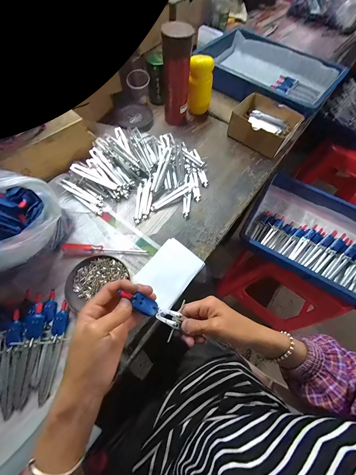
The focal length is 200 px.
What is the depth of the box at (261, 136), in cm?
56.8
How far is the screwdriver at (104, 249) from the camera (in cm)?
42.3
